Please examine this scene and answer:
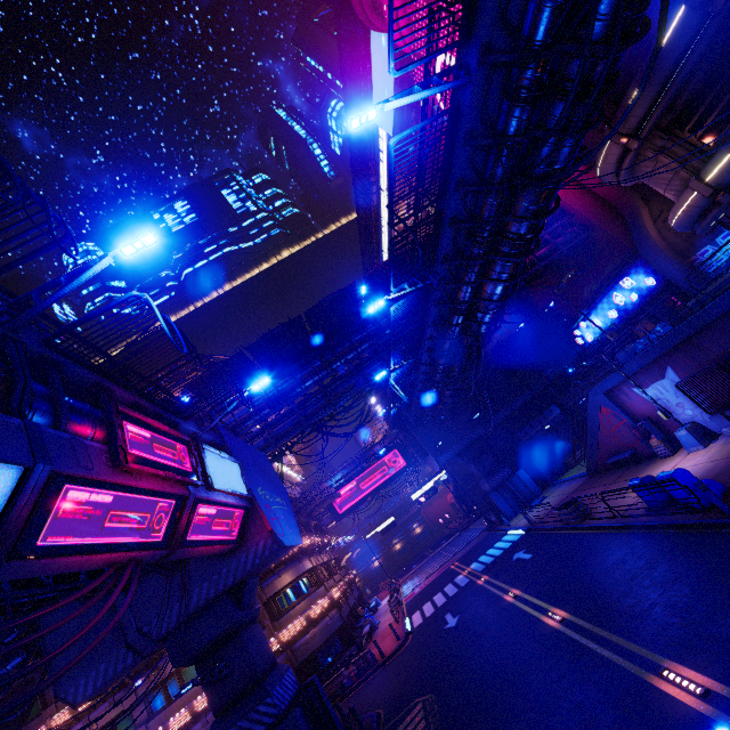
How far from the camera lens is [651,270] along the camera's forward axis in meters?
27.9

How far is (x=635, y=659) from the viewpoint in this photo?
858 cm

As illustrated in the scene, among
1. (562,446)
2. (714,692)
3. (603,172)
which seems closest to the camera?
(714,692)

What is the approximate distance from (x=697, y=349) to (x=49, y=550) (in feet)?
71.0

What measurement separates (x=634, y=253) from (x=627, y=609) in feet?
92.3

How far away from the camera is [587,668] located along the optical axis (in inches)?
371

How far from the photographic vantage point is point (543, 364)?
38031 millimetres

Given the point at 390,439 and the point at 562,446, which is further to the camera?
the point at 390,439

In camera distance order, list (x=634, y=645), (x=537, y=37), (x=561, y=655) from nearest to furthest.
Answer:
(x=537, y=37) < (x=634, y=645) < (x=561, y=655)

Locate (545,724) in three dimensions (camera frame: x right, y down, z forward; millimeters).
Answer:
(4330, 8619, 8742)

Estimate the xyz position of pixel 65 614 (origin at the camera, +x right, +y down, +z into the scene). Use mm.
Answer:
(-12433, 10349, 15156)

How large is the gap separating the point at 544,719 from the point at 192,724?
27789mm

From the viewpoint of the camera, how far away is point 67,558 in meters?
6.71

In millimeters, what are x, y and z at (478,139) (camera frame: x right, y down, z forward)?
(3124, -6201, 10047)

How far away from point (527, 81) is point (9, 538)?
13892 millimetres

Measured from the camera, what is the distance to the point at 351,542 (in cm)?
7150

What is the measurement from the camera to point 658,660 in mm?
8094

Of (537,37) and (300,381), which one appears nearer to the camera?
(537,37)

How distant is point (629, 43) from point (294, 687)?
23.4 metres

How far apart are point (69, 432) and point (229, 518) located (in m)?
7.05

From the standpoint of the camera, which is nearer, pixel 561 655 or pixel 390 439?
pixel 561 655

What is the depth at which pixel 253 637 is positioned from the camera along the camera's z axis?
1509cm

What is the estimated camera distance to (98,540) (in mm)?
7488
